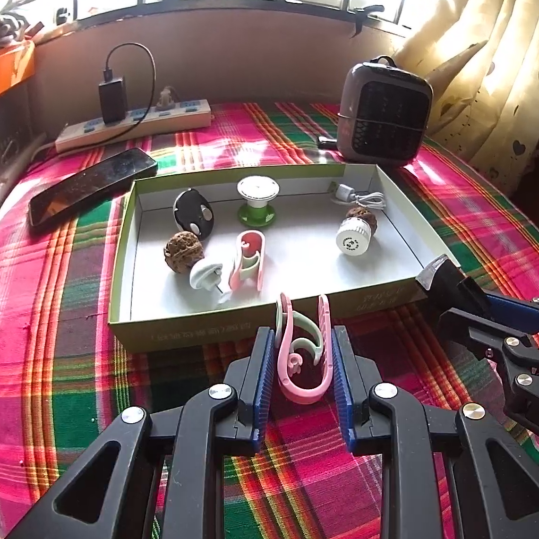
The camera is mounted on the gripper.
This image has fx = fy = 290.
Which horizontal direction in the frame leads the phone at x=110, y=177 to the white cap at x=354, y=235? -> Right
As seen in the frame, should the green-rimmed box at x=154, y=310 be carried up or down to reach the phone at x=110, y=177? -> Up
Is the white cap at x=354, y=235 narrow enough for the jaws at an opening of 16mm? -> No
